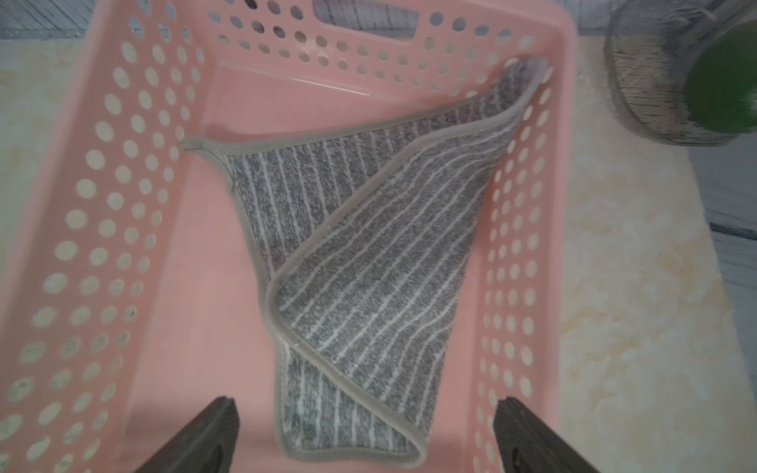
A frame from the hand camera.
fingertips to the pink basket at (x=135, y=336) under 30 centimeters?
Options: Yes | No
Yes
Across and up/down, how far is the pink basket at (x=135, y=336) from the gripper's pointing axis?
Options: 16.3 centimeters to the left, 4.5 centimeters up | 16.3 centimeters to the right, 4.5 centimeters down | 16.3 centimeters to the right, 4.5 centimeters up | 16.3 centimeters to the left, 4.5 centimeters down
16.3 centimeters to the left, 4.5 centimeters down
